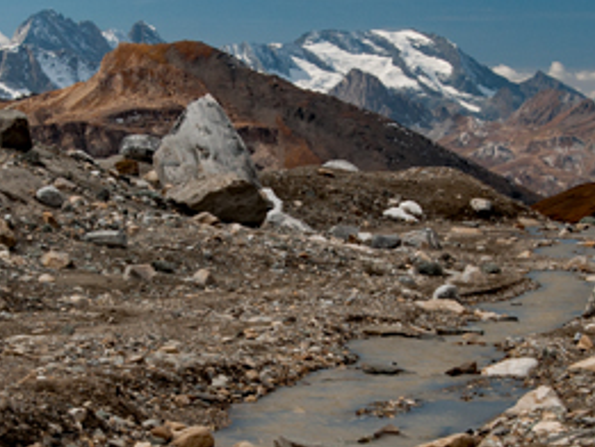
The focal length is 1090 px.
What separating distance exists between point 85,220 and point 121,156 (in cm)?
1282

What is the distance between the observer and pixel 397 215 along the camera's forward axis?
43.9 metres

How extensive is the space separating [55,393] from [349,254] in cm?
1954

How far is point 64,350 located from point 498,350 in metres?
8.87

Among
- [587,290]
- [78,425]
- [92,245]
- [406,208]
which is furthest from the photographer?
[406,208]

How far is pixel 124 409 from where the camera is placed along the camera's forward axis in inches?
532

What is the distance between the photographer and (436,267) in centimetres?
3157

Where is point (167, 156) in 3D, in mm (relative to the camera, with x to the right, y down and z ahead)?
(-4447, -2266, 37147)

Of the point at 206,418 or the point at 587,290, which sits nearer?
the point at 206,418

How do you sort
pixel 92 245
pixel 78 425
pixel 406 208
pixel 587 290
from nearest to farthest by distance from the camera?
pixel 78 425 < pixel 92 245 < pixel 587 290 < pixel 406 208

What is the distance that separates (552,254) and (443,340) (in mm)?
18728

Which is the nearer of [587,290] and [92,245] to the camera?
[92,245]

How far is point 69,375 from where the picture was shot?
45.0 feet

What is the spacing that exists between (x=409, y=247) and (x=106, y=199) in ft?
39.1

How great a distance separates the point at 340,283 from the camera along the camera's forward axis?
1081 inches

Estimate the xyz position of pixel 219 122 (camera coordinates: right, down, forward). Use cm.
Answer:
(-270, -346, 3780)

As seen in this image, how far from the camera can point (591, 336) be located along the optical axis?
20.4 meters

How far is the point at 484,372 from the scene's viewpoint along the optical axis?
60.5ft

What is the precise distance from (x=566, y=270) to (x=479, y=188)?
692 inches

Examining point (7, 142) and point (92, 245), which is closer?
point (92, 245)

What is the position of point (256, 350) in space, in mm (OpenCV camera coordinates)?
(-700, 2146, 18283)

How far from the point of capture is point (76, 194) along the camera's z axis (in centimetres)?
2879

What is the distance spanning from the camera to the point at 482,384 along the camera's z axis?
17378 mm
